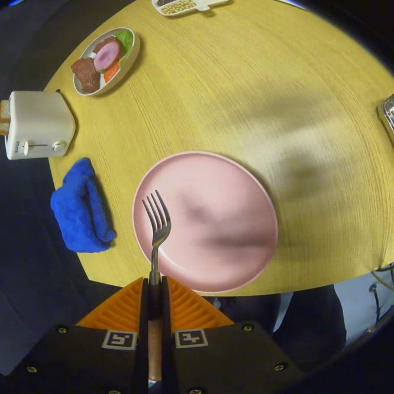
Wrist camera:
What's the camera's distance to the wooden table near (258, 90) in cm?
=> 19.2 centimeters
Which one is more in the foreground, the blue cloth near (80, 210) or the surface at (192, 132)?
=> the surface at (192, 132)
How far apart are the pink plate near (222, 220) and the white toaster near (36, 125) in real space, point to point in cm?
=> 39.6 centimeters
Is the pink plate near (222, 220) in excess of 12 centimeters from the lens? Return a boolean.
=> true
